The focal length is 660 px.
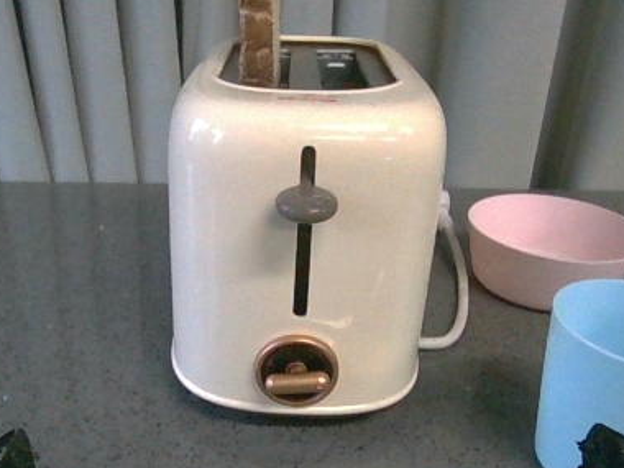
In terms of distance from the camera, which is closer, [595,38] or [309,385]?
[309,385]

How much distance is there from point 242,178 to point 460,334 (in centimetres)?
21.2

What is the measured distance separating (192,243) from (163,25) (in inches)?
14.71

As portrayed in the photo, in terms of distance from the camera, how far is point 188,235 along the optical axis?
0.899 feet

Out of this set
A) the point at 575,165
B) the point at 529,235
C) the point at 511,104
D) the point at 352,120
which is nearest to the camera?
the point at 352,120

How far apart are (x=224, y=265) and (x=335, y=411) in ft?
0.28

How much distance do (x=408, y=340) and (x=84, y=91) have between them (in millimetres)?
440

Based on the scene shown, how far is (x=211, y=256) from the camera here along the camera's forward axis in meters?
0.27

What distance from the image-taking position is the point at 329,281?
0.897ft

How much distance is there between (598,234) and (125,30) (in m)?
0.43

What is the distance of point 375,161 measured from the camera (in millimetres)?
259

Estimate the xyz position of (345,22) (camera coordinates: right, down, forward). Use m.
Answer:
(0.028, -0.186, 0.607)

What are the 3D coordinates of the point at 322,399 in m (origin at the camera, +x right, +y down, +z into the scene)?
(0.005, 0.075, 0.292)

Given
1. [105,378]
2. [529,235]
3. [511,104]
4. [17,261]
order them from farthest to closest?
[511,104] > [529,235] > [17,261] > [105,378]

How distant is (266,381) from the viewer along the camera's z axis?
0.28 meters

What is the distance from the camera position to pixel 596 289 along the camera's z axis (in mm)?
323

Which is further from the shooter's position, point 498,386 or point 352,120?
point 498,386

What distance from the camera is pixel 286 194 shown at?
24.9 cm

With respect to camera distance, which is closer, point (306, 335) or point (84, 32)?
point (306, 335)

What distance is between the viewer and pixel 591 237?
512mm

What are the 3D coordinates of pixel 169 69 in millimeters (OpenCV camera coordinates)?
(-130, -149, 604)

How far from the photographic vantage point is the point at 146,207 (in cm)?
58.6

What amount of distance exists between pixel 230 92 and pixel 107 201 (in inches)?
14.32
